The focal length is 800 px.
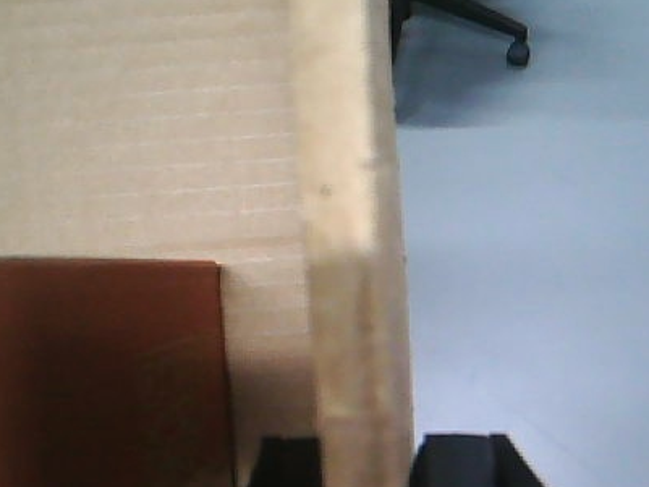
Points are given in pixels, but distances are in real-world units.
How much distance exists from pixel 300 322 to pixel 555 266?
0.985m

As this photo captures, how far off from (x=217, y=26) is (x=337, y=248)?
0.702ft

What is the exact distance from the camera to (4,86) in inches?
11.22

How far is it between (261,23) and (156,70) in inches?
1.54

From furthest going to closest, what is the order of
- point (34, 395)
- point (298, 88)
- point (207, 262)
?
point (207, 262) → point (34, 395) → point (298, 88)

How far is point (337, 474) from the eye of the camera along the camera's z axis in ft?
0.255

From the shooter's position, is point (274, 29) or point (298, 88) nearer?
point (298, 88)

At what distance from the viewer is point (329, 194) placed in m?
0.079

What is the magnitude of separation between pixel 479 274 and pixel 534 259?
0.309ft

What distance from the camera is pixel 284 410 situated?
258 mm

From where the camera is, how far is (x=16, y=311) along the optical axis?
0.144 m

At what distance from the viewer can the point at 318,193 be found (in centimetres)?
7.9

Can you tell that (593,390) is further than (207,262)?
Yes

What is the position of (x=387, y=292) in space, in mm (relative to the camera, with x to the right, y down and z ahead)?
(6, 5, 80)

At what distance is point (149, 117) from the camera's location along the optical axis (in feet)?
0.909

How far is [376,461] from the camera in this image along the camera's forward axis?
0.077 meters

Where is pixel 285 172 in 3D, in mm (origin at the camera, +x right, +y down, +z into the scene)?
(-13, -24, 267)

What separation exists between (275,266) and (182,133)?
2.18 inches

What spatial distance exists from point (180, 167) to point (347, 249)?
0.204 m

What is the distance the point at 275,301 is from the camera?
10.34 inches

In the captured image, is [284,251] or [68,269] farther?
[284,251]

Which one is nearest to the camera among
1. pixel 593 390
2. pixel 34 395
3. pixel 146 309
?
pixel 34 395

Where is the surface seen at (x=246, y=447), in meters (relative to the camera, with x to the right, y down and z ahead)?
(-0.025, 0.065, 0.255)
